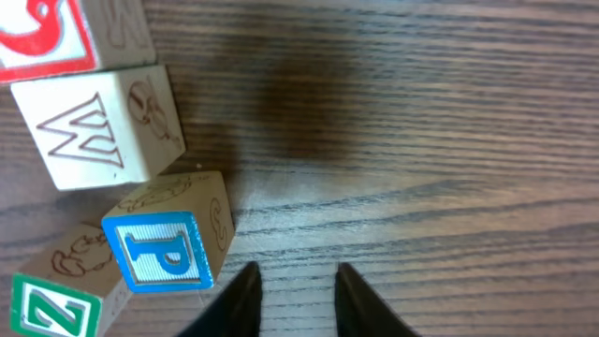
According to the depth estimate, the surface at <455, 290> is 5.2 inches from the camera.
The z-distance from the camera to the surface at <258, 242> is 5.0 inches.
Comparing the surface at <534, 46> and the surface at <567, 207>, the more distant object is the surface at <567, 207>.
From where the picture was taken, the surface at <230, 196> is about 4.7 inches away.
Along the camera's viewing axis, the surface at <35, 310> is 4.2 inches out.
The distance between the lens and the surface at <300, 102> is 4.1 inches.
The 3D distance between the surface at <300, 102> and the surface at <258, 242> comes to 2.4 inches.
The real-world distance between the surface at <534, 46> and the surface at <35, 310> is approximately 7.5 inches.
